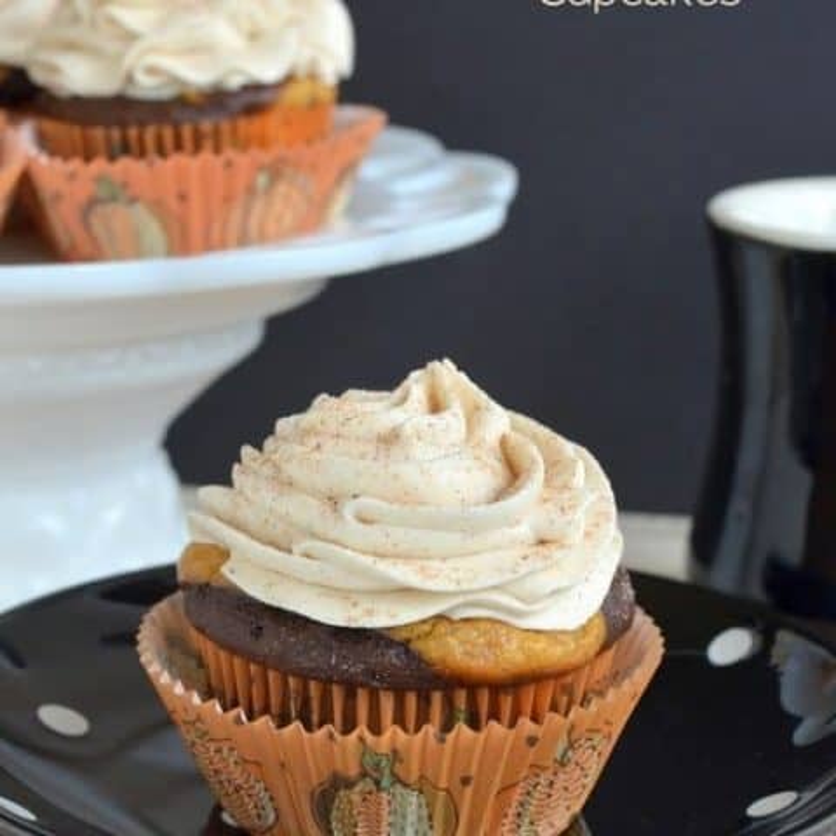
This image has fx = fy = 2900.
Query: length the ridged frosting swirl at (418,511) please
(Unit: centimetres) Just the number.
Result: 6.0
Query: Give me the depth of the ridged frosting swirl at (418,511). (Unit: centimetres) Just the number.
Result: 41.7
